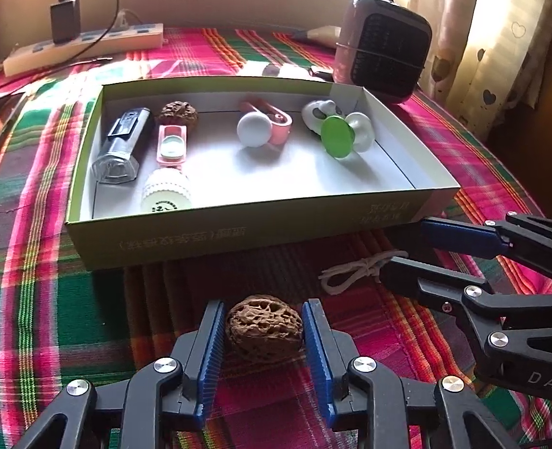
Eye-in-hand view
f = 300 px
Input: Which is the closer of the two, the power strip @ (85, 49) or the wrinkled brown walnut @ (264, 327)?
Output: The wrinkled brown walnut
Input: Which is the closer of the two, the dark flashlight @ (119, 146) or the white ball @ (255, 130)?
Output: The dark flashlight
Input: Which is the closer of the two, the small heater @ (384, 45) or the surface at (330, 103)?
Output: The surface at (330, 103)
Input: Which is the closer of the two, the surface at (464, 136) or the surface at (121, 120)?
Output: The surface at (121, 120)
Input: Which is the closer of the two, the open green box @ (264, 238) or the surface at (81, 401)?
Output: The surface at (81, 401)
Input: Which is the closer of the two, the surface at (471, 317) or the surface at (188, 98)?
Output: The surface at (471, 317)
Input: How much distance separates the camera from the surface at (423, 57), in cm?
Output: Roughly 29.4 centimetres
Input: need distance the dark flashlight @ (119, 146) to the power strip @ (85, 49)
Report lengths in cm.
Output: Roughly 28.5 centimetres
